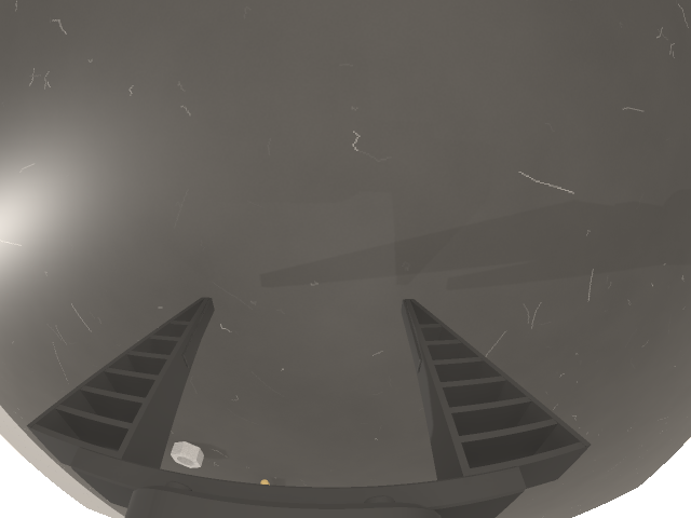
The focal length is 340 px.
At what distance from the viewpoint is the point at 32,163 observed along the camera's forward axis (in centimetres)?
9.3

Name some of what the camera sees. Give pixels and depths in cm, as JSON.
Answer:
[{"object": "nut", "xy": [188, 452], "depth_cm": 17.7}]

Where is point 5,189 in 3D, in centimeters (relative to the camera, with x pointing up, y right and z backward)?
(3.2, -15.7, -9.7)

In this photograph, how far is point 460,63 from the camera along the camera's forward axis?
0.276 ft

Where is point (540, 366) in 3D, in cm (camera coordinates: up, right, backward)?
(-5.5, 10.1, -14.8)

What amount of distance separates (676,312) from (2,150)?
372mm

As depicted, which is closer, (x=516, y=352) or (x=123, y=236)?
(x=123, y=236)

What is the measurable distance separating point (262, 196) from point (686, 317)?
26.3 centimetres

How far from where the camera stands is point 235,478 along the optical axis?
0.208 m

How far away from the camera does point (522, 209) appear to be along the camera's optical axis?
0.107 meters

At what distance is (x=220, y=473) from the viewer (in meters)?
0.205

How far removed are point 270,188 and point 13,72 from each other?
0.415 feet

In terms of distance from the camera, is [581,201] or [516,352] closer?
[581,201]

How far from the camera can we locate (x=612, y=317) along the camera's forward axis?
134 millimetres

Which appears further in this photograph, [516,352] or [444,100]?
[516,352]

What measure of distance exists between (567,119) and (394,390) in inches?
5.35

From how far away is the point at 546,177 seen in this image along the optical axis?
0.331 feet

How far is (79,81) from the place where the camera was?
0.081 m
